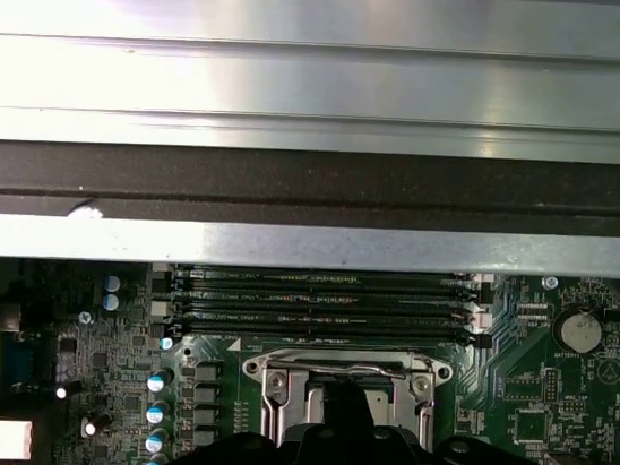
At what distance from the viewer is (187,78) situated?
248 millimetres

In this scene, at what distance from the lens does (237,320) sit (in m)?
0.22

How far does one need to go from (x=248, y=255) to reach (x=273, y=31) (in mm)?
210

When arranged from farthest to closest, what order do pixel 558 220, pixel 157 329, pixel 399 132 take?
pixel 399 132 > pixel 157 329 > pixel 558 220

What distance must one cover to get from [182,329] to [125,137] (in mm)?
112

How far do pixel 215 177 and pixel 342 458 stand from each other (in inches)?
2.80

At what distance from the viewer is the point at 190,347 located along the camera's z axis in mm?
218

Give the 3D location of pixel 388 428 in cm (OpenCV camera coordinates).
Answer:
(2.1, 5.2, 11.7)

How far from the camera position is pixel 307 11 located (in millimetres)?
248

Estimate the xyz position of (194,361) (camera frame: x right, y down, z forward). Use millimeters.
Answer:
(-56, 63, 217)

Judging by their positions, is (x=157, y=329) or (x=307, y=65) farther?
(x=307, y=65)

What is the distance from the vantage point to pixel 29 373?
0.21 metres

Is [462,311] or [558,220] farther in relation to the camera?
[462,311]

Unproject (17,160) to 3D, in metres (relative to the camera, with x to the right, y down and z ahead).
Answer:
(-0.046, -0.011, 0.071)

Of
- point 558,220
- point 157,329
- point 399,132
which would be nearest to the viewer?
point 558,220

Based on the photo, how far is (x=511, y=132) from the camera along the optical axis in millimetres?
245

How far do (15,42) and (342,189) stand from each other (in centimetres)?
26.2

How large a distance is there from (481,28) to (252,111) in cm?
13.3

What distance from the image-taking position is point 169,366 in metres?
0.22

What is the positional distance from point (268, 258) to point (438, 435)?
7.34 inches

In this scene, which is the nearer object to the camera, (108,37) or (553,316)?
(553,316)

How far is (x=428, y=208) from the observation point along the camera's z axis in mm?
71

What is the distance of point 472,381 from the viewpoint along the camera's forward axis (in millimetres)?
217
